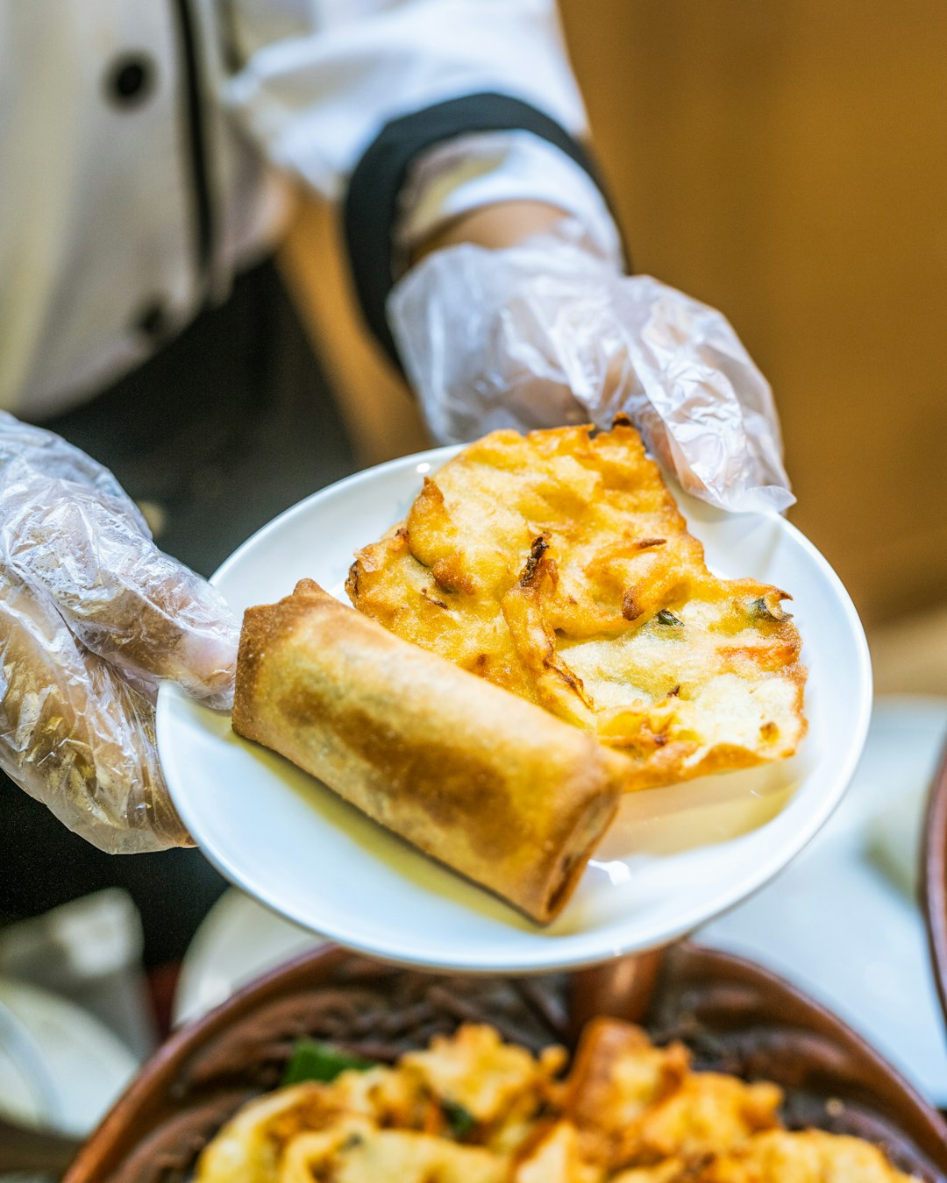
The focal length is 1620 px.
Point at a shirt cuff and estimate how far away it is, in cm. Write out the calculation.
Position in the image: (395, 172)
Opposite edges: (351, 257), (516, 98)
Size in the image = sqrt((516 - 351)**2 + (257 - 98)**2) = 229 px
True size ~ 8.8 cm
Distance from the camera = focal length * true size / size in the image = 1620 * 8.8 / 229 = 62.3 cm
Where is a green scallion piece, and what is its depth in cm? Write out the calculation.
Position in the image: (320, 1062)
Opposite edges: (287, 1064), (371, 1060)
Size in the image = sqrt((371 - 287)**2 + (1064 - 1060)**2) = 84 px
True size ~ 2.8 cm
Distance from the camera = focal length * true size / size in the image = 1620 * 2.8 / 84 = 54.0 cm
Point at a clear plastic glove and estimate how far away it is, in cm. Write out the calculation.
Position in the image: (587, 362)
Opposite edges: (395, 287), (779, 436)
Size in the image = sqrt((779 - 395)**2 + (436 - 287)**2) = 412 px
True size ~ 13.5 cm
Distance from the camera = focal length * true size / size in the image = 1620 * 13.5 / 412 = 53.1 cm
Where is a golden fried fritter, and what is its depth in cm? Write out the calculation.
Position in the image: (591, 602)
Opposite edges: (416, 499), (804, 730)
Size in the image = sqrt((804 - 416)**2 + (730 - 499)**2) = 452 px
True size ~ 12.5 cm
Distance from the camera = focal length * true size / size in the image = 1620 * 12.5 / 452 = 44.8 cm
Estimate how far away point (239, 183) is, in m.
0.755
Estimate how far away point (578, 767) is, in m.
0.393
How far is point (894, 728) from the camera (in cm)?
73.0
